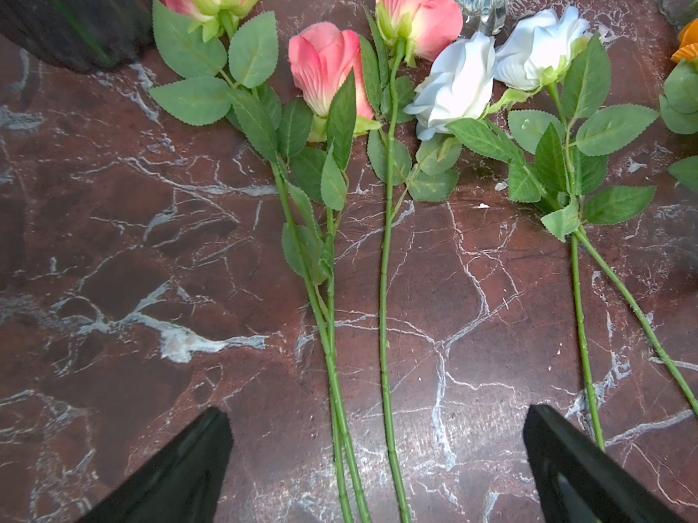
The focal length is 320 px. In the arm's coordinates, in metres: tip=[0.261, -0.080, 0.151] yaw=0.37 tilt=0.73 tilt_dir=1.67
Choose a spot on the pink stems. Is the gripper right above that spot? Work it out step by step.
Pink stems: at (329, 346)
Spot straight below the gripper: (334, 363)
Error right in the picture: about -0.003 m
Error up in the picture: about 0.011 m
Picture right, in the arm's axes = (cos(yaw), sin(yaw)) = (cos(0.37), sin(0.37)) = (0.932, 0.362)
Picture up, in the arm's axes = (-sin(yaw), cos(yaw)) = (-0.362, 0.932)
Move = error right * picture right + error up * picture up = -0.003 * (0.932, 0.362) + 0.011 * (-0.362, 0.932) = (-0.007, 0.009) m
Goal = tip + move = (0.261, -0.080) + (-0.007, 0.009) = (0.254, -0.071) m
Distance to move = sqrt((-0.007)^2 + 0.009^2) = 0.011 m
Lined up (within 0.02 m)? 0.011 < 0.02, so yes
